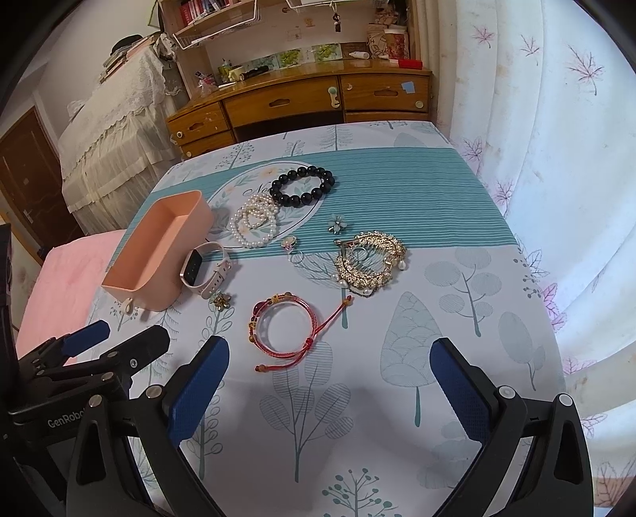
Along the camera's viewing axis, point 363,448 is 5.8 in out.
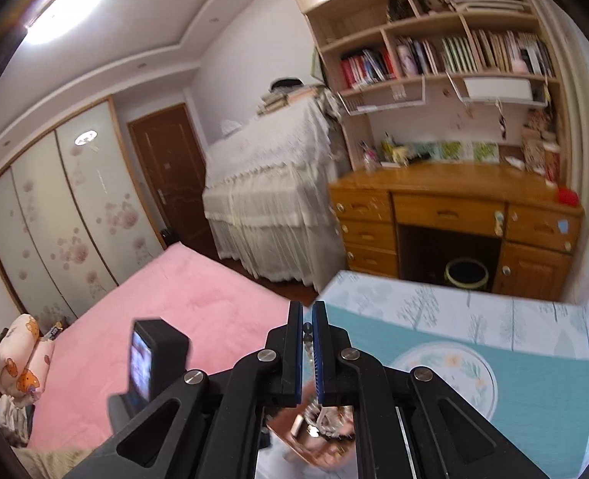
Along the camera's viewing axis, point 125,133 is 91.0 in out.
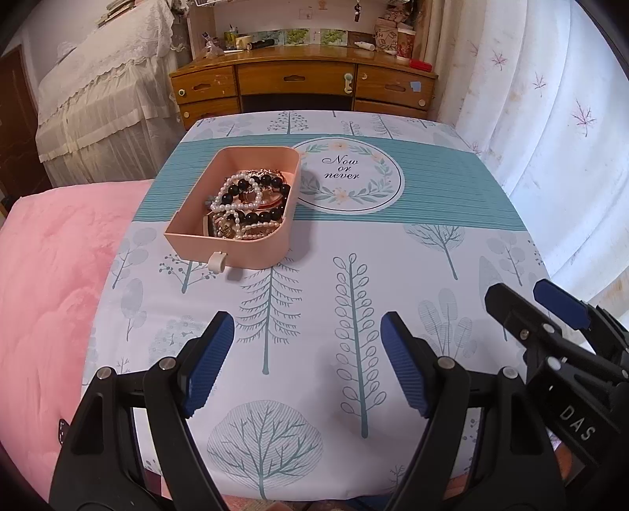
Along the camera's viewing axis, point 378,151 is 15.9 in out.
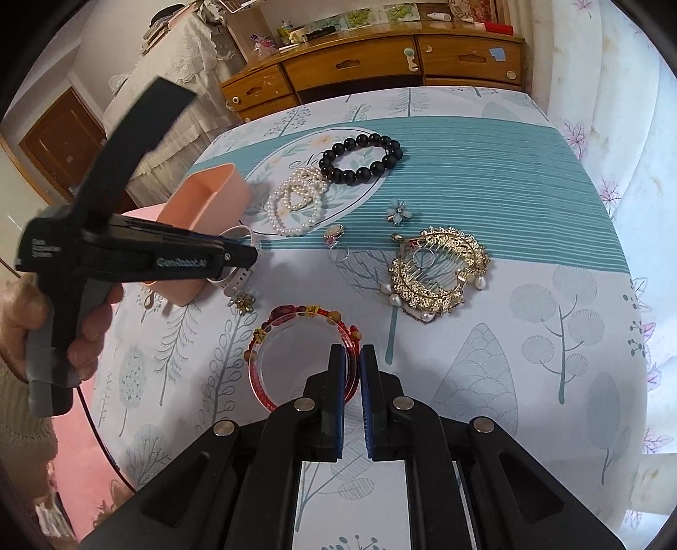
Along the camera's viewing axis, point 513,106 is 10.2 in out.
